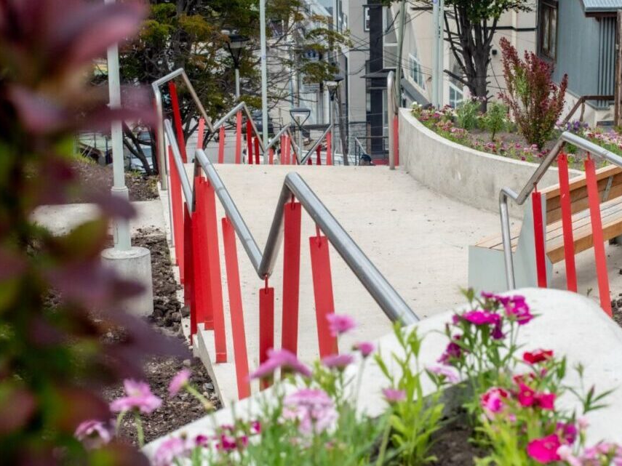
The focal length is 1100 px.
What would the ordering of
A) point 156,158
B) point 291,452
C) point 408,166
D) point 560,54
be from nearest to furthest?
1. point 291,452
2. point 408,166
3. point 156,158
4. point 560,54

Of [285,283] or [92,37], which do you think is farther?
[285,283]

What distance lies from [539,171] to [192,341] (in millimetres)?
1916

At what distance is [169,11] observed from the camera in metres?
20.1

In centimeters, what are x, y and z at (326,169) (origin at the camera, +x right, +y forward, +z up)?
(14, 1000, 58)

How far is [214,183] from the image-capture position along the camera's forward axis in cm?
425

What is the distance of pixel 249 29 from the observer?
68.9ft

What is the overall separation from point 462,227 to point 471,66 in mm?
19666

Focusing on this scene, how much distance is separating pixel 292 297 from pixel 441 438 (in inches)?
70.7

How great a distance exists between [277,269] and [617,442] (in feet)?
15.5

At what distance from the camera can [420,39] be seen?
1359 inches

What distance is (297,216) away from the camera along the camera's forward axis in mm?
3563

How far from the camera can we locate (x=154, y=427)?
441 centimetres

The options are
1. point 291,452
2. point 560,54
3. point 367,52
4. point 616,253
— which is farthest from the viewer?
point 367,52

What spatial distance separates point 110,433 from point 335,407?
514mm

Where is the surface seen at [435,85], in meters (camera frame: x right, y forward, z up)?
(1.53, 13.51, 1.82)

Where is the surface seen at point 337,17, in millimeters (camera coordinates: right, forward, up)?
(1068, 44811, 8811)

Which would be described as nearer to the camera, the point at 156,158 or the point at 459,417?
the point at 459,417

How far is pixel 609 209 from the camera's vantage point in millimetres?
6522

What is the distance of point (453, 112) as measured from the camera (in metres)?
10.6

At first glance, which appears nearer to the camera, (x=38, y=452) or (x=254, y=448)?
(x=38, y=452)

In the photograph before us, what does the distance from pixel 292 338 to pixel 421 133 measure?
588 centimetres

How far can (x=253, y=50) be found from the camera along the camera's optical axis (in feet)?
71.7
